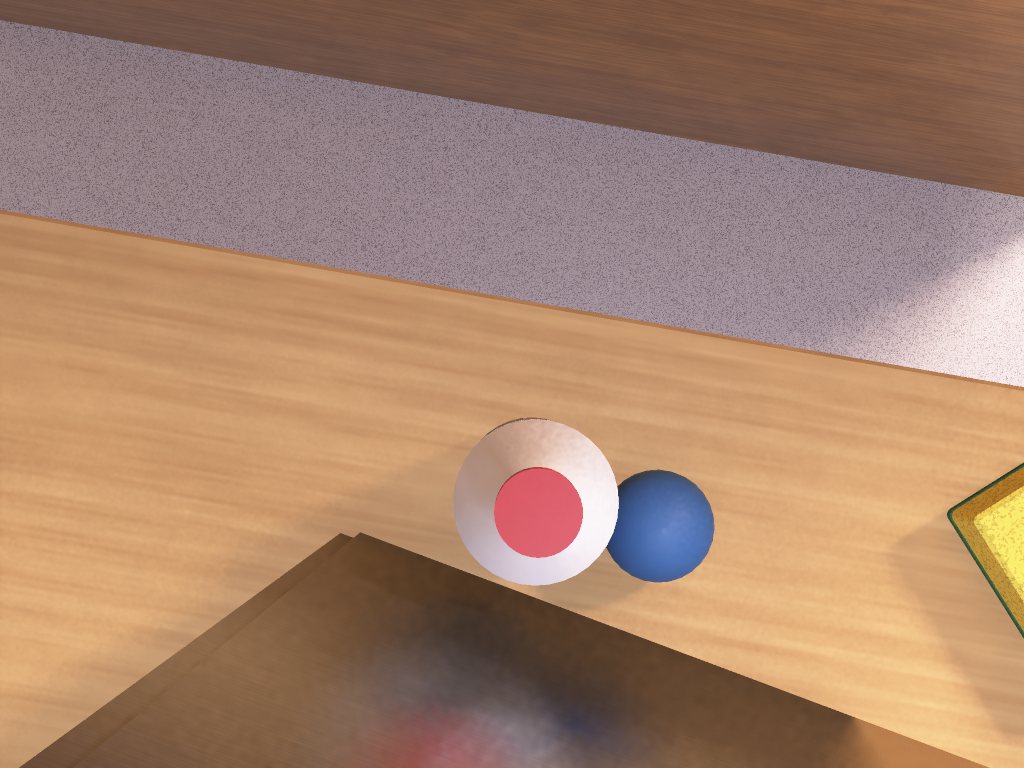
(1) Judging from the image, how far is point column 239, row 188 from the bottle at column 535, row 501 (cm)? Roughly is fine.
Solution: Roughly 103cm in a straight line.
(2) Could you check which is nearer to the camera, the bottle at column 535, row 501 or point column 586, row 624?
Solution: The bottle at column 535, row 501 is nearer.
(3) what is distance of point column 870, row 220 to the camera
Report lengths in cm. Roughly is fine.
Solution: It's roughly 138cm from the lens.
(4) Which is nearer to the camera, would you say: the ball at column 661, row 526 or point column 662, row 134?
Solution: The ball at column 661, row 526, I think.
